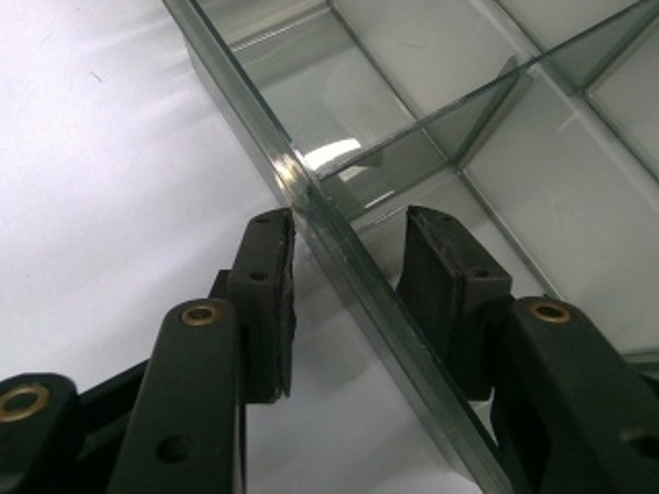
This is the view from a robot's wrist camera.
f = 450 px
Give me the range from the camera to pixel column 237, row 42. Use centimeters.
13.0 cm
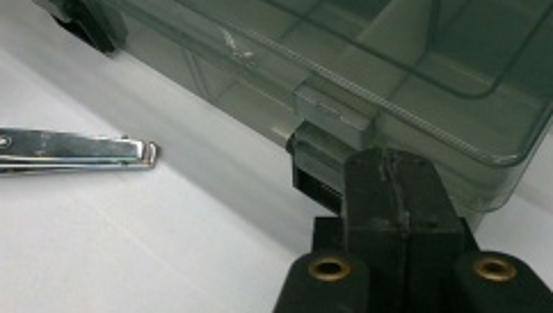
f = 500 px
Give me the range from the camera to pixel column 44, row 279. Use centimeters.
14.8 cm
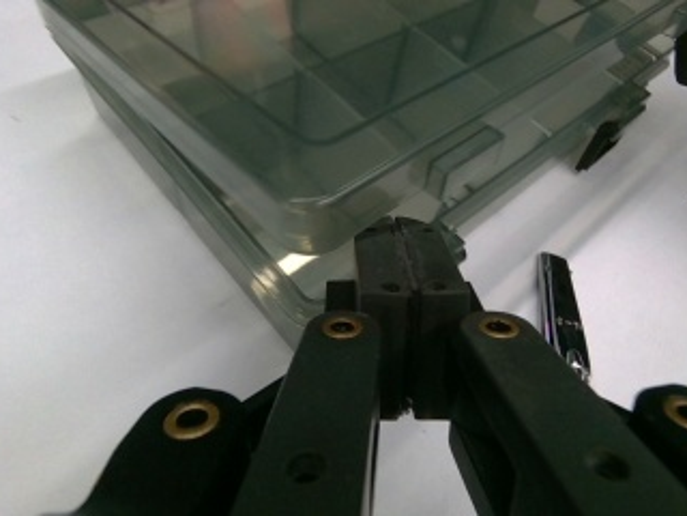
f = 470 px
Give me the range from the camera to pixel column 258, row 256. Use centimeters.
10.5 cm
